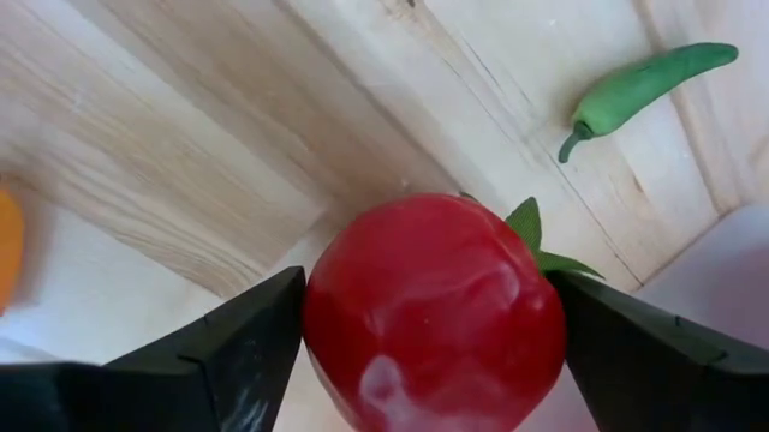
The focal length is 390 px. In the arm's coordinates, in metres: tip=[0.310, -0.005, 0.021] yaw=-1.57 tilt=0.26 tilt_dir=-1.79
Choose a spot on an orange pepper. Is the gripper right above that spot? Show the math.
Orange pepper: pixel (12, 217)
Going straight down, the gripper lands at: (426, 284)
Gap right in the image ~ -0.100 m
Gap up in the image ~ 0.024 m
Image right, in the arm's axes = (cos(yaw), sin(yaw)) = (cos(-1.57), sin(-1.57)) = (0.001, -1.000)
Image up, in the arm's axes = (-sin(yaw), cos(yaw)) = (1.000, 0.001)
Move = gap right * image right + gap up * image up = -0.100 * (0.001, -1.000) + 0.024 * (1.000, 0.001) = (0.024, 0.100) m
Goal = tip + move = (0.310, -0.005) + (0.024, 0.100) = (0.334, 0.095) m
Distance to move = sqrt(0.024**2 + 0.100**2) = 0.103 m
Lined up (within 0.02 m)? 0.103 >= 0.02, so no
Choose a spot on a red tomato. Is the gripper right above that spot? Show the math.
Red tomato: pixel (436, 325)
Going straight down, the gripper lands at: (426, 284)
Gap right in the image ~ -0.009 m, ignoring height (the point only appears right of the landing spot because of the viewpoint)
Gap up in the image ~ 0.011 m, ignoring height (the point only appears below the landing spot because of the viewpoint)
Image right, in the arm's axes = (cos(yaw), sin(yaw)) = (cos(-1.57), sin(-1.57)) = (0.001, -1.000)
Image up, in the arm's axes = (-sin(yaw), cos(yaw)) = (1.000, 0.001)
Move = gap right * image right + gap up * image up = -0.009 * (0.001, -1.000) + 0.011 * (1.000, 0.001) = (0.011, 0.009) m
Goal = tip + move = (0.310, -0.005) + (0.011, 0.009) = (0.321, 0.004) m
Distance to move = sqrt(0.011**2 + 0.009**2) = 0.014 m
Lined up (within 0.02 m)? 0.014 < 0.02, so yes
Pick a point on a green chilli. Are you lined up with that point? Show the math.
Green chilli: pixel (633, 85)
Going straight down, the gripper lands at: (426, 284)
Gap right in the image ~ 0.076 m
Gap up in the image ~ 0.050 m
Image right, in the arm's axes = (cos(yaw), sin(yaw)) = (cos(-1.57), sin(-1.57)) = (0.001, -1.000)
Image up, in the arm's axes = (-sin(yaw), cos(yaw)) = (1.000, 0.001)
Move = gap right * image right + gap up * image up = 0.076 * (0.001, -1.000) + 0.050 * (1.000, 0.001) = (0.050, -0.076) m
Goal = tip + move = (0.310, -0.005) + (0.050, -0.076) = (0.360, -0.081) m
Distance to move = sqrt(0.050**2 + (-0.076)**2) = 0.091 m
Lined up (within 0.02 m)? 0.091 >= 0.02, so no
